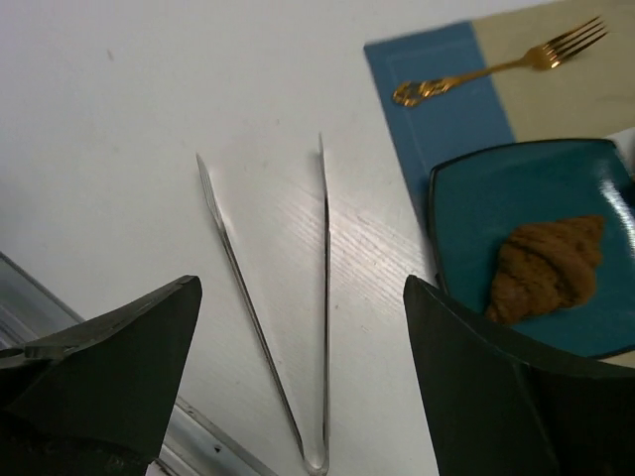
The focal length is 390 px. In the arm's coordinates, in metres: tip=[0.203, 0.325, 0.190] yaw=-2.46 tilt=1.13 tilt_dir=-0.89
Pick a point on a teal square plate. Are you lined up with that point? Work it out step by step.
Teal square plate: pixel (496, 193)
Spot straight below the gripper: (313, 315)
Error right in the picture ~ 0.156 m
Error up in the picture ~ 0.102 m
Picture right, in the arm's axes = (cos(yaw), sin(yaw)) = (cos(-2.46), sin(-2.46)) = (-0.777, -0.630)
Picture up, in the arm's axes = (-sin(yaw), cos(yaw)) = (0.630, -0.777)
Move = error right * picture right + error up * picture up = 0.156 * (-0.777, -0.630) + 0.102 * (0.630, -0.777) = (-0.057, -0.178) m
Goal = tip + move = (0.203, 0.325) + (-0.057, -0.178) = (0.146, 0.147) m
Distance to move = sqrt((-0.057)**2 + (-0.178)**2) = 0.187 m
Lined up (within 0.02 m)? 0.187 >= 0.02, so no
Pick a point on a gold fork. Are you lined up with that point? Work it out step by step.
Gold fork: pixel (496, 70)
Spot straight below the gripper: (313, 315)
Error right in the picture ~ 0.177 m
Error up in the picture ~ 0.234 m
Picture right, in the arm's axes = (cos(yaw), sin(yaw)) = (cos(-2.46), sin(-2.46)) = (-0.777, -0.630)
Picture up, in the arm's axes = (-sin(yaw), cos(yaw)) = (0.630, -0.777)
Move = error right * picture right + error up * picture up = 0.177 * (-0.777, -0.630) + 0.234 * (0.630, -0.777) = (0.010, -0.293) m
Goal = tip + move = (0.203, 0.325) + (0.010, -0.293) = (0.213, 0.032) m
Distance to move = sqrt(0.010**2 + (-0.293)**2) = 0.293 m
Lined up (within 0.02 m)? 0.293 >= 0.02, so no
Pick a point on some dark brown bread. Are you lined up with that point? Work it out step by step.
Dark brown bread: pixel (546, 266)
Spot straight below the gripper: (313, 315)
Error right in the picture ~ 0.171 m
Error up in the picture ~ 0.033 m
Picture right, in the arm's axes = (cos(yaw), sin(yaw)) = (cos(-2.46), sin(-2.46)) = (-0.777, -0.630)
Picture up, in the arm's axes = (-sin(yaw), cos(yaw)) = (0.630, -0.777)
Move = error right * picture right + error up * picture up = 0.171 * (-0.777, -0.630) + 0.033 * (0.630, -0.777) = (-0.112, -0.133) m
Goal = tip + move = (0.203, 0.325) + (-0.112, -0.133) = (0.091, 0.192) m
Distance to move = sqrt((-0.112)**2 + (-0.133)**2) = 0.174 m
Lined up (within 0.02 m)? 0.174 >= 0.02, so no
